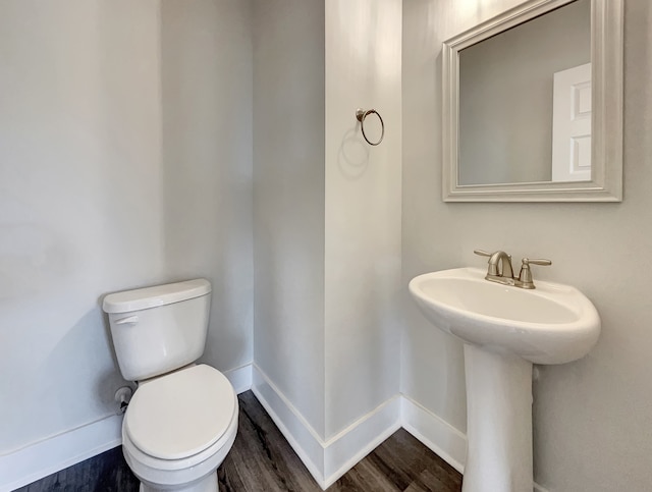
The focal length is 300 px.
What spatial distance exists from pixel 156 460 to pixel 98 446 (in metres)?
0.81

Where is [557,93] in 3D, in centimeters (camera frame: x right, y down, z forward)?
(80, -53, 104)

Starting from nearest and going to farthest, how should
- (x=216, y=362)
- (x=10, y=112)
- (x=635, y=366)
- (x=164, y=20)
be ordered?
1. (x=635, y=366)
2. (x=10, y=112)
3. (x=164, y=20)
4. (x=216, y=362)

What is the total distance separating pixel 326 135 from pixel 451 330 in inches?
32.9

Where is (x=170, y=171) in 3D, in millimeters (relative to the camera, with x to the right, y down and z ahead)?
(-789, -378, 1528)

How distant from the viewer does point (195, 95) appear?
5.19ft

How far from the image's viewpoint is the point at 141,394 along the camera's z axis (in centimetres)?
115

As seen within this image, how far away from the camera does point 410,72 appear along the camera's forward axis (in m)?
1.45

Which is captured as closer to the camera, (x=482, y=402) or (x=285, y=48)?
(x=482, y=402)

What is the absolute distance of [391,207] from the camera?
150 centimetres

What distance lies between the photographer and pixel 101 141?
1346mm

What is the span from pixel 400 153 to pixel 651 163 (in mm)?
893

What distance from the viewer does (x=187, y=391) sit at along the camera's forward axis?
3.87 ft

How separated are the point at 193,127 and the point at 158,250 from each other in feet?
2.17

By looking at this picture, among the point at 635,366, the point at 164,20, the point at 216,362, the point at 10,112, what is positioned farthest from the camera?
the point at 216,362

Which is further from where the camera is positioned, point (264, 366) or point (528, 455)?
point (264, 366)

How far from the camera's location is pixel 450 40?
4.18 feet

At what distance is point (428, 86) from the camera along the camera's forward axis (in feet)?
4.54

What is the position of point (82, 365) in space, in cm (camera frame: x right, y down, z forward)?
(-111, 54, 137)

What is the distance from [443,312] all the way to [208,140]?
1466 mm

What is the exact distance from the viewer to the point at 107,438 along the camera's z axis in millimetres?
1437

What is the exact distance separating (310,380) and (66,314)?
3.65ft

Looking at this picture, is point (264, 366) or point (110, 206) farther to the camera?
point (264, 366)
